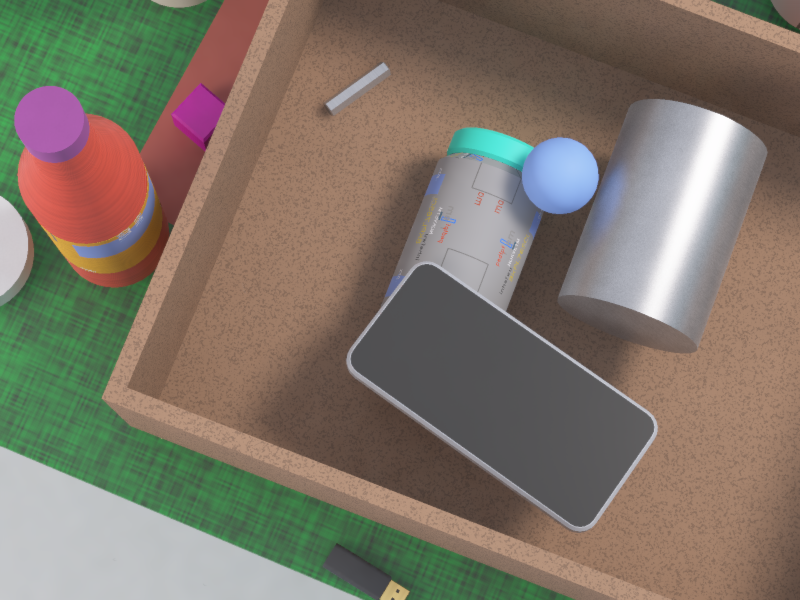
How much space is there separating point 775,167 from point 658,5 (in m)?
0.150

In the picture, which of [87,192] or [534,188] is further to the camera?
[534,188]

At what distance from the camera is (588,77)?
1019 mm

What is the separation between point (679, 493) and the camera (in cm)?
97.7

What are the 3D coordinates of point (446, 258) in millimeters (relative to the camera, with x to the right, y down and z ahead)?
(24, -22, 933)

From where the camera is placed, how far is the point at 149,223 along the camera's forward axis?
91.6 cm

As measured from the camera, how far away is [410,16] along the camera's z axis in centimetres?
102.2

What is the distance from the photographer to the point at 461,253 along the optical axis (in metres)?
0.932

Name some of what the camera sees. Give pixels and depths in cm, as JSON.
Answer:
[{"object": "block", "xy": [199, 115], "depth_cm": 98.5}, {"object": "ball", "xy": [560, 175], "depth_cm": 91.4}]

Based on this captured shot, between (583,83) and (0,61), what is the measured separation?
332 mm

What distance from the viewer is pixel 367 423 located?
38.52 inches

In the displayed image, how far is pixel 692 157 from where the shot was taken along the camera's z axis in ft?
2.975

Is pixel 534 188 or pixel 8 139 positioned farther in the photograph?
pixel 8 139

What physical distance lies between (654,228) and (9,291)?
352 mm

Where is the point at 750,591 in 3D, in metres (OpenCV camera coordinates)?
(0.191, 0.159, 0.969)

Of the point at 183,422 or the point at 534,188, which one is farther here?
the point at 534,188

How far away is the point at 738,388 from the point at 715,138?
0.156 m

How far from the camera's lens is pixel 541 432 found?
2.956ft
